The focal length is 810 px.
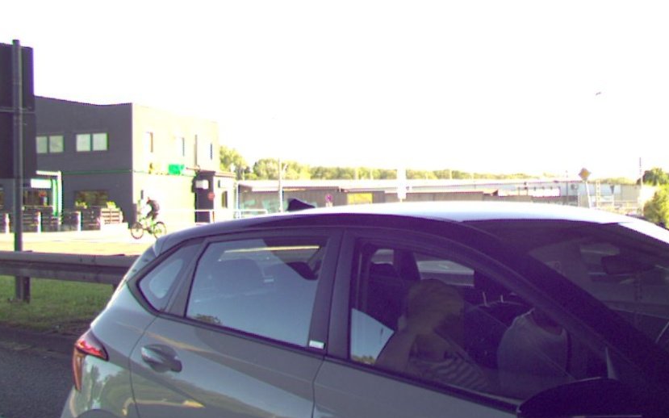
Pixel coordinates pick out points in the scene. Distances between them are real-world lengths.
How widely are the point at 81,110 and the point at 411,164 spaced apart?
31688 mm

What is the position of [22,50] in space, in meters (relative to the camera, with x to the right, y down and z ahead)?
(-4.32, -2.16, 11.47)

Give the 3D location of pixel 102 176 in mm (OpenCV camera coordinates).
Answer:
(-13804, -1932, 49285)

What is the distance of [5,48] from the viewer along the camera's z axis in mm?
11274

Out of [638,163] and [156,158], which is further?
[156,158]

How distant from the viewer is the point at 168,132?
2050 inches

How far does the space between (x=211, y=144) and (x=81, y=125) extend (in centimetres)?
1004

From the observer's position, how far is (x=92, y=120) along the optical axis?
49.3 m

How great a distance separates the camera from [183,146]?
54209 mm

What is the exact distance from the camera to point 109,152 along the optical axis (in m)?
49.2

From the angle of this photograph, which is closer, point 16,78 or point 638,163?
point 16,78

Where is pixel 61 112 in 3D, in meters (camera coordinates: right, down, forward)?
(-16.56, -5.77, 50.33)

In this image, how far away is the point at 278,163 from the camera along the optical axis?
258ft

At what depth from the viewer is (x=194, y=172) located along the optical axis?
55.1 m

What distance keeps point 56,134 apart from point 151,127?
5703 mm

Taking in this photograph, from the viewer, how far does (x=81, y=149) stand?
4994cm

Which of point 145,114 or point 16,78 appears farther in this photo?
point 145,114

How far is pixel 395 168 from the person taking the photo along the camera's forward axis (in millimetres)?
23054

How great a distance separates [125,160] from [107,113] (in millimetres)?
3056

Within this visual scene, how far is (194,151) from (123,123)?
7.16m

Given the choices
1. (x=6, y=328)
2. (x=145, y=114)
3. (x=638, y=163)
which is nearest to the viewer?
(x=6, y=328)

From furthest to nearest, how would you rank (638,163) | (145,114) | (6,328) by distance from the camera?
(145,114), (638,163), (6,328)

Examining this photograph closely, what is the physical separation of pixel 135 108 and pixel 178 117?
188 inches
